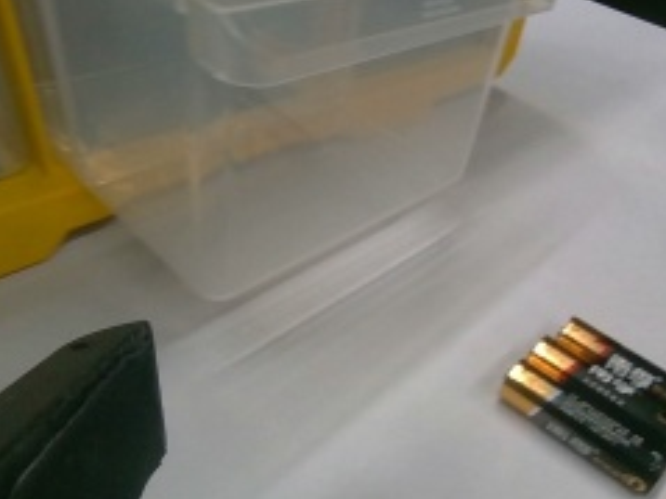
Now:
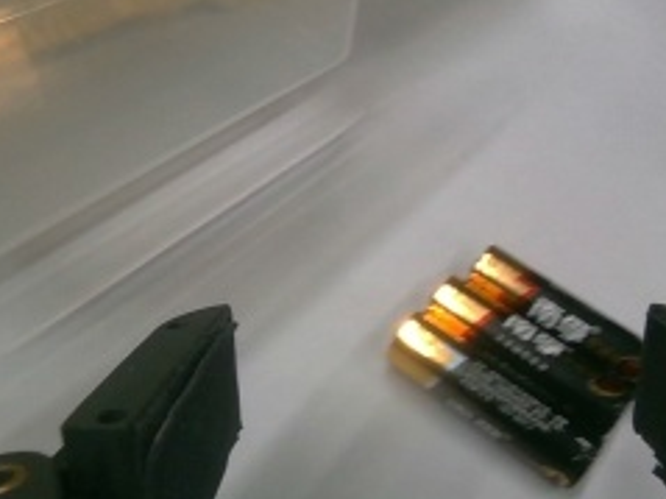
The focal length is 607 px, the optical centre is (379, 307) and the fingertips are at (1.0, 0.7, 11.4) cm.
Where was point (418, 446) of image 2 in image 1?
[525, 458]
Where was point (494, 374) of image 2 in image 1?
[585, 403]
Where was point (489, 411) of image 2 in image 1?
[582, 431]
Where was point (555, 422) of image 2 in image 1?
[634, 439]
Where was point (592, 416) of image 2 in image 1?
[660, 439]
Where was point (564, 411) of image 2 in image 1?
[640, 432]
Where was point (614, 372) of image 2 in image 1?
out of view
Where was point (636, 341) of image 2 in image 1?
out of view
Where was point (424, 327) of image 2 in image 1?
[528, 369]
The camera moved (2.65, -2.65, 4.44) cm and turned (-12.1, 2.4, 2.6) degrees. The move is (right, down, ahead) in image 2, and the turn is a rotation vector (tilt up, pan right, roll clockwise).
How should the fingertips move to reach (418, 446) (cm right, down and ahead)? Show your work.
In image 1: (525, 458)
Lens distortion: small
Without the rotation = (525, 458) rotated by (12.1, -2.4, -2.6) degrees = (498, 320)
Shift in y = 320 - 446 = -126 px
Pixels from centre = 320 - 307 = 13 px
Depth = (focal length × move down - pixels from centre × move ahead) / shift = (607 × (-2.65) - 13 × 4.44) / (-126) = (-1608.55 - 57.72) / (-126) = -1666.27 / (-126) = 13.2 cm
Right of the camera = (x - centre x) × depth / focal length = (418 - 379) × 13.2 / 607 = 0.8 cm
Down from the camera = (y - centre y) × depth / focal length = (446 - 307) × 13.2 / 607 = 3.0 cm
From the fingertips = (right, down, depth) - fingertips = (0.8, 3.0, 13.2) - (1.0, 0.7, 11.4) = (-0.2, 2.3, 1.8) cm
Between the fingers? no
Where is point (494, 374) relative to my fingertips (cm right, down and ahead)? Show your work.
In image 1: (585, 403)
Lens distortion: small
Without the rotation = (585, 403) rotated by (12.1, -2.4, -2.6) degrees = (556, 265)
Shift in y = 265 - 374 = -109 px
Pixels from centre = 265 - 307 = -42 px
Depth = (focal length × move down - pixels from centre × move ahead) / shift = (607 × (-2.65) - (-42) × 4.44) / (-109) = (-1608.55 - (-186.48)) / (-109) = -1422.07 / (-109) = 13.0 cm
Right of the camera = (x - centre x) × depth / focal length = (494 - 379) × 13.0 / 607 = 2.5 cm
Down from the camera = (y - centre y) × depth / focal length = (374 - 307) × 13.0 / 607 = 1.4 cm
From the fingertips = (right, down, depth) - fingertips = (2.5, 1.4, 13.0) - (1.0, 0.7, 11.4) = (1.5, 0.7, 1.6) cm
Between the fingers? maybe
